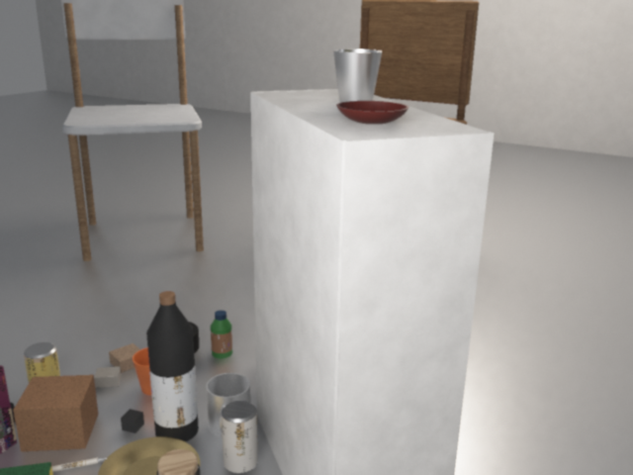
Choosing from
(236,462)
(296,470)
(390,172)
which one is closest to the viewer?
(390,172)

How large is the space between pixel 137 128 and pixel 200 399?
100.0 cm

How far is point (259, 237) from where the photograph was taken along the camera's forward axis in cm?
117.1

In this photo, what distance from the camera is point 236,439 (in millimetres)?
1161

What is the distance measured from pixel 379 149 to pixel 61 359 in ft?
3.76

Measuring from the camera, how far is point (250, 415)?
1163 millimetres

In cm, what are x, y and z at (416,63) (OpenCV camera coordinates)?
(35.4, -61.2, 222.8)

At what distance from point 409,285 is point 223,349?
84.5cm

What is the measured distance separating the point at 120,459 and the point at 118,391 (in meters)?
0.25

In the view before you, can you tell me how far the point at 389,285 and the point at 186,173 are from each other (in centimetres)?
183.6

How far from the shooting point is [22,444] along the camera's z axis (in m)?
1.23

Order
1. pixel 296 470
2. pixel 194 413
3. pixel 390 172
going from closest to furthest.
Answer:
pixel 390 172
pixel 296 470
pixel 194 413

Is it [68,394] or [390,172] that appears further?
[68,394]

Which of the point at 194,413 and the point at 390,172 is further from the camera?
the point at 194,413

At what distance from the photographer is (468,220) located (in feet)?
2.71

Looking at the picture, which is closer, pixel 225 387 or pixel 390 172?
pixel 390 172

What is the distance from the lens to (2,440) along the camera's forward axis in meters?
1.23

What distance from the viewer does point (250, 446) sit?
3.863 ft

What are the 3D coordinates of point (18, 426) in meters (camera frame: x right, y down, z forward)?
(-0.575, 0.363, 1.218)

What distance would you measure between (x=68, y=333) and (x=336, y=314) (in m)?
1.11

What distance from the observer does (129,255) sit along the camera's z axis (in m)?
2.20

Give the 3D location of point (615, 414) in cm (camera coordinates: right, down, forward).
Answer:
(65.6, 38.7, 138.6)

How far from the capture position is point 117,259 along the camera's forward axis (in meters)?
2.16
